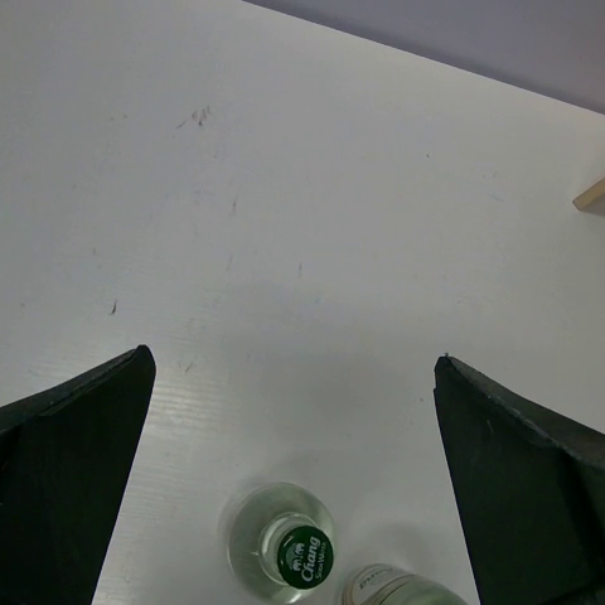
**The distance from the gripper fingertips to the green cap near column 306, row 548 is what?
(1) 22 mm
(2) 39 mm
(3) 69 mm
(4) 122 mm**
(4)

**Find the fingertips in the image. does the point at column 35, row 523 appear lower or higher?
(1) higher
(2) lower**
(2)

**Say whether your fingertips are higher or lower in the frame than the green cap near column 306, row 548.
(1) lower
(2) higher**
(2)

